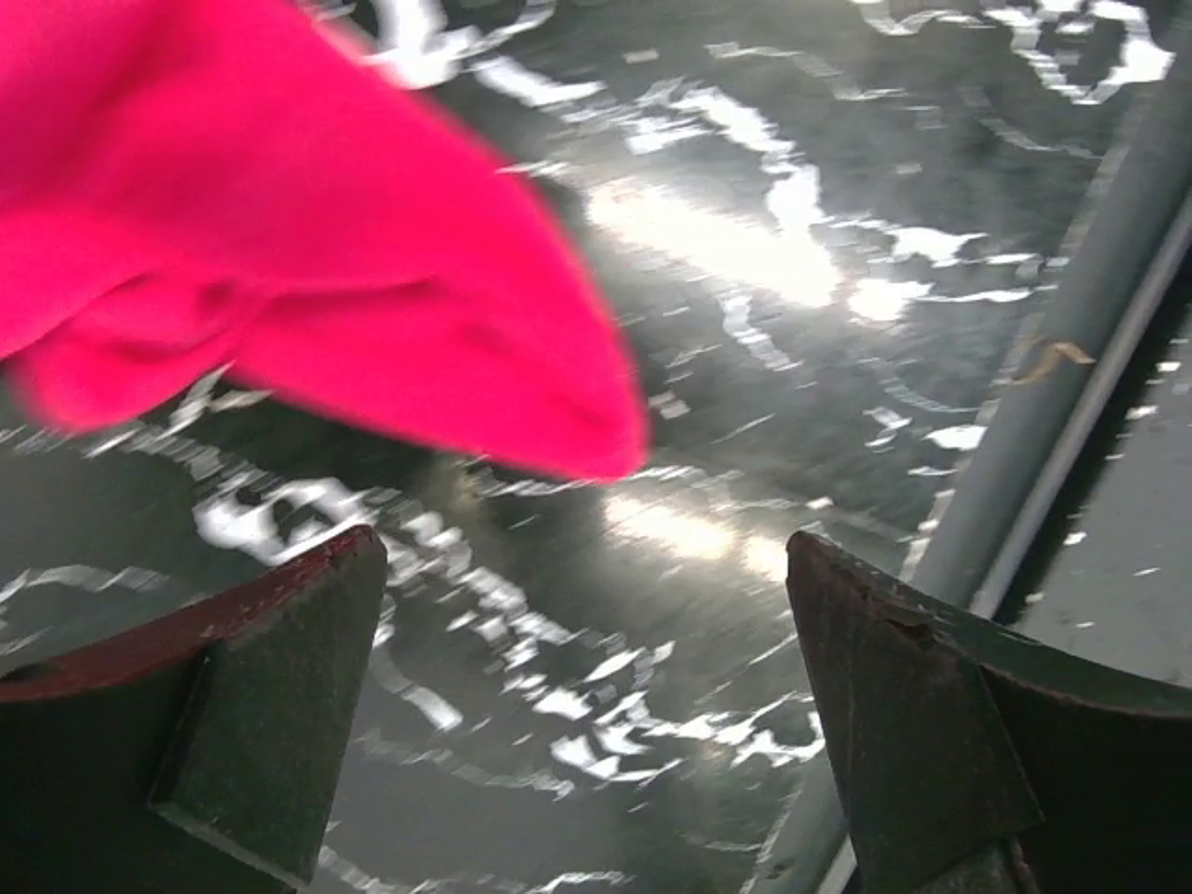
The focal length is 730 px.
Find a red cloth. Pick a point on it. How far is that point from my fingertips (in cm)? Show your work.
Where the fingertips would meet: at (589, 548), depth ≈ 14.9 cm
Red cloth: at (226, 194), depth ≈ 15.4 cm
Forward = object depth − fingertip depth = 15.4 − 14.9 = 0.5 cm
Right of the fingertips ≈ -7.8 cm
Down from the fingertips ≈ -7.5 cm
Total distance = √(forward² + right² + down²) = √(0.5² + (-7.8)² + (-7.5)²) = 10.8 cm
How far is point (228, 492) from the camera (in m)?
0.197
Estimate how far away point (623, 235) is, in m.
0.186
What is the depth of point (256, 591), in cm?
10.5
